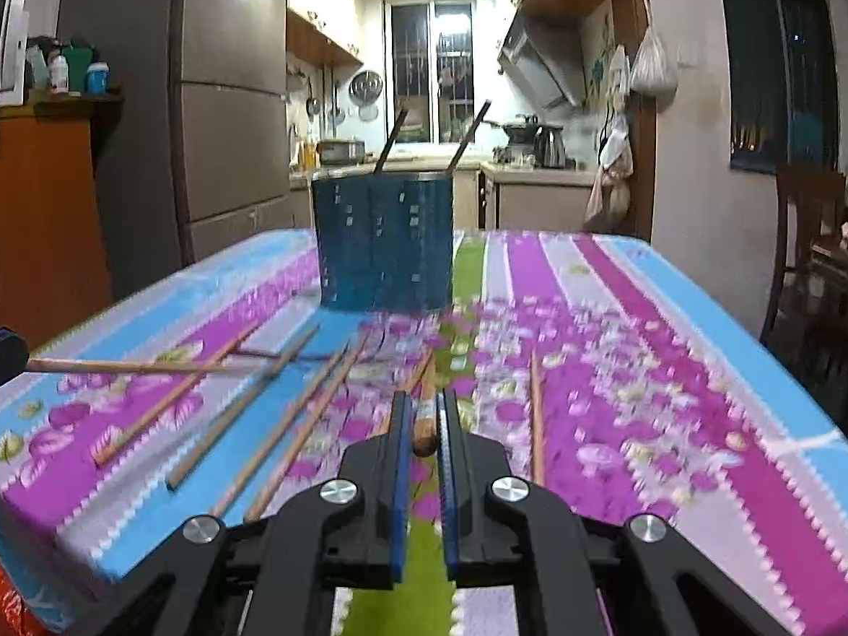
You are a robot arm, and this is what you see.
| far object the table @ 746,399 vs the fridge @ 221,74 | The fridge |
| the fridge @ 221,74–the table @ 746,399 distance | 127.1 cm |
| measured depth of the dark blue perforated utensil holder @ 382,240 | 43.8 cm |
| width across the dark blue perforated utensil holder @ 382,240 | 14.3 cm |
